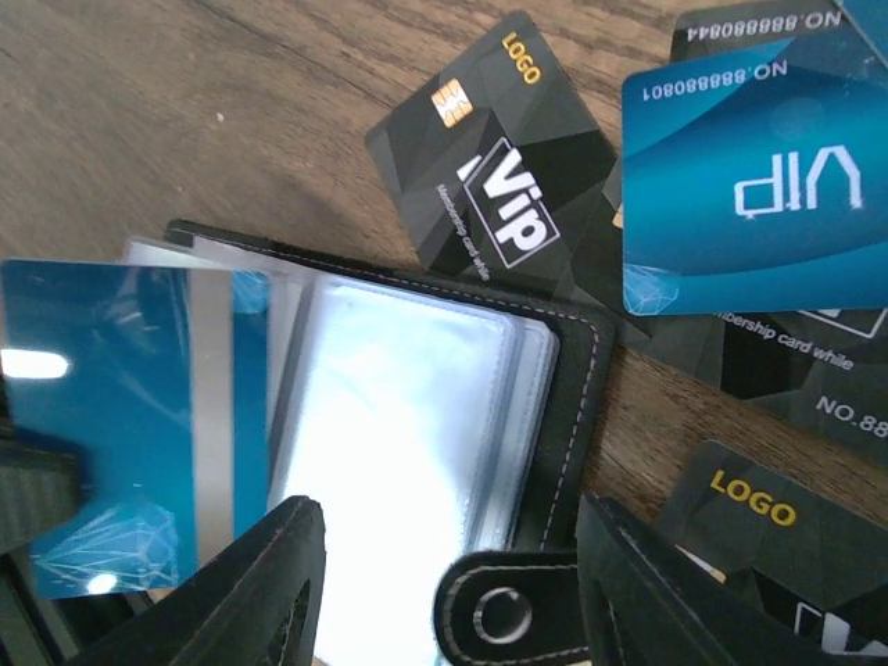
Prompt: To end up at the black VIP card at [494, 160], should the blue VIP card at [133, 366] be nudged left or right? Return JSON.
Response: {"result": "right"}

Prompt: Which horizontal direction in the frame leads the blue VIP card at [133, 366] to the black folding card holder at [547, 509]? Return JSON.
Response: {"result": "right"}

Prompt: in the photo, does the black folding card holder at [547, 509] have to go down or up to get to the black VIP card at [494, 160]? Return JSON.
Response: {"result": "up"}

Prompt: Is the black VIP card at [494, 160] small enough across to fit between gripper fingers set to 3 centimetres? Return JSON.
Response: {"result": false}

